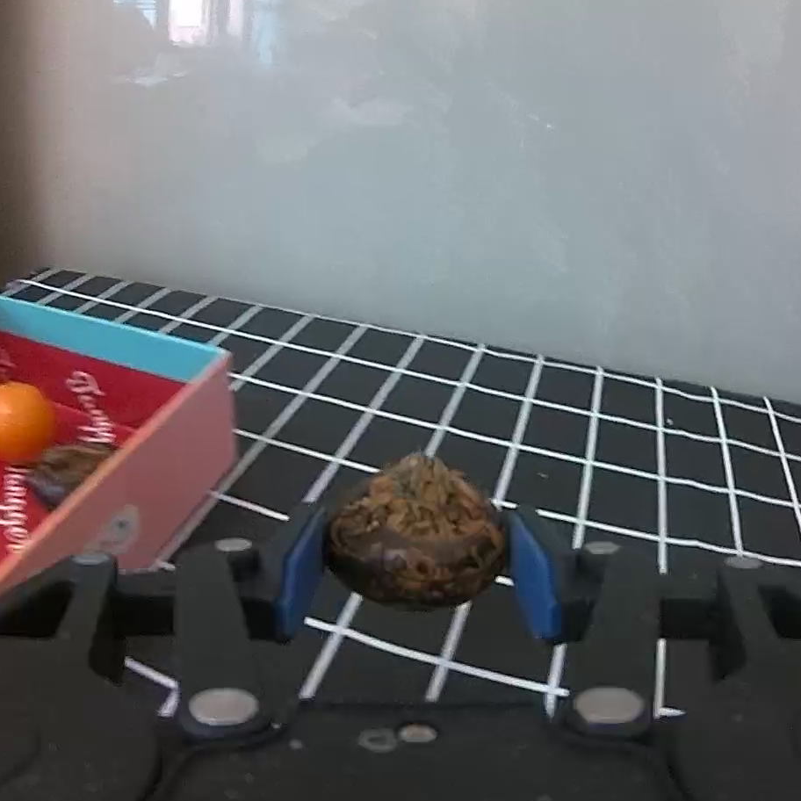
> I'm about to grab the dark brown fruit at (417, 537). How wide is it, in cm?
2.8
> Tell me how far into the scene the dark brown fruit at (417, 537) sits, measured from the camera. (in cm)
11.1
